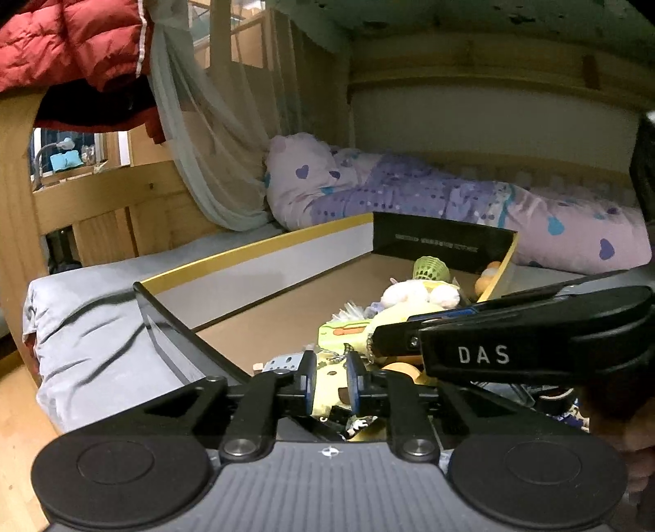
[request] Say the depth of the spot at (272, 398).
[reply] Approximately 8.6 cm.
[request] Check if the spot at (504, 145) is closer to camera than the spot at (378, 238). (yes/no)
[reply] No.
[request] Which is closer to where the photo was taken from, the spot at (93, 349) or the spot at (206, 91)?
[reply] The spot at (93, 349).
